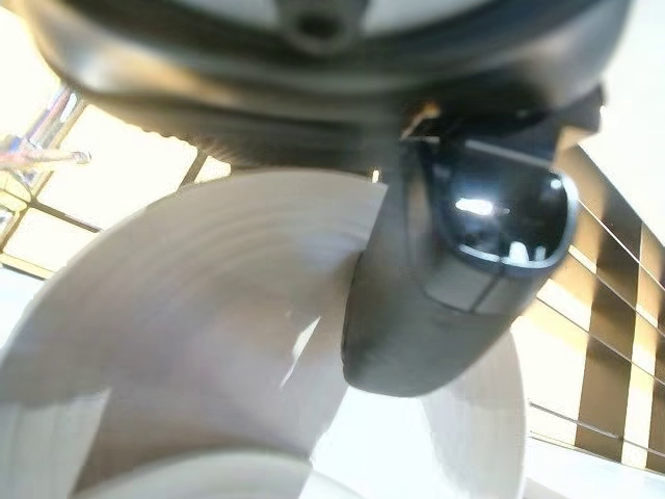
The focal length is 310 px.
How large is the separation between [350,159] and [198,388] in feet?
0.273

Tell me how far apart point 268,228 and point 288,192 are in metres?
0.012

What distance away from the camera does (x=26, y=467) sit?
7.0 cm

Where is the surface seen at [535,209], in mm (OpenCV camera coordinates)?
(26, -8, 44)

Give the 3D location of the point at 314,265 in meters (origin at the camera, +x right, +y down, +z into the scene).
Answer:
(-0.011, 0.001, 0.101)

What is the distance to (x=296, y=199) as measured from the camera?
0.081 metres

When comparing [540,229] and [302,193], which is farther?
[302,193]

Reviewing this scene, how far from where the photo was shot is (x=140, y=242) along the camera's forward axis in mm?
76

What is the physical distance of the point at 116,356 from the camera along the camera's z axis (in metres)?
0.084

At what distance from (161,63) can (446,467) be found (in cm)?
13.9

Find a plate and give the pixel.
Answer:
(208,332)

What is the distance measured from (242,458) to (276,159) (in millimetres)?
94

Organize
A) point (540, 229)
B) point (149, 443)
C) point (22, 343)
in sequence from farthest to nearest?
point (149, 443) → point (22, 343) → point (540, 229)

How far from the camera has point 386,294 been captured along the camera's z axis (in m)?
0.059

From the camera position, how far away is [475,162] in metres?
0.048

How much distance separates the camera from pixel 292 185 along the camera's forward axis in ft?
0.257

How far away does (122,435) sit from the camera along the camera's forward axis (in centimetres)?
8.8

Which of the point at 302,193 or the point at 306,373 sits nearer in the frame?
the point at 302,193
